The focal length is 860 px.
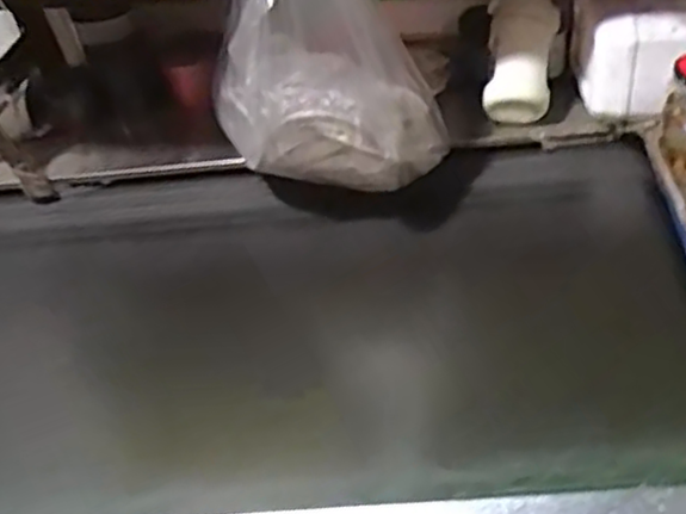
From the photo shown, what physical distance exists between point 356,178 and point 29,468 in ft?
1.364

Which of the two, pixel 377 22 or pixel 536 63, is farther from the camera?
pixel 536 63

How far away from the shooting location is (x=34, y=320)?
3.043ft

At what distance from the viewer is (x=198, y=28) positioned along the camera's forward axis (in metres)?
1.061

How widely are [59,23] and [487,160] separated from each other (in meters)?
0.521

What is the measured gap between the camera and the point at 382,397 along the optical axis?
35.21 inches

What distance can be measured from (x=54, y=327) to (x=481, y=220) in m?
0.454

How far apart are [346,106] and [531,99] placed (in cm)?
27.4

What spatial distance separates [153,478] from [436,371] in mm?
297

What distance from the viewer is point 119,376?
2.968ft

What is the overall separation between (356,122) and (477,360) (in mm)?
279

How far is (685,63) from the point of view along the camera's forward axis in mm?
818

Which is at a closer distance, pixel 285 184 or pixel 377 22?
pixel 377 22

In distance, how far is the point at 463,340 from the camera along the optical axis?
0.891 meters

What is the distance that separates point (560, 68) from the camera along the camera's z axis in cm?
105.0

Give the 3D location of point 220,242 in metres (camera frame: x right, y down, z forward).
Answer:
(-0.129, -0.017, 0.943)

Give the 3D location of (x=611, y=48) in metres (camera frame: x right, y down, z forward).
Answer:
(0.295, -0.230, 0.908)

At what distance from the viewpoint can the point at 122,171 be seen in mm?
1035

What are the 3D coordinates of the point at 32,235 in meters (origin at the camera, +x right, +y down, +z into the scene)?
(-0.340, -0.026, 1.000)

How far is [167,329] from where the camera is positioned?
0.913 meters
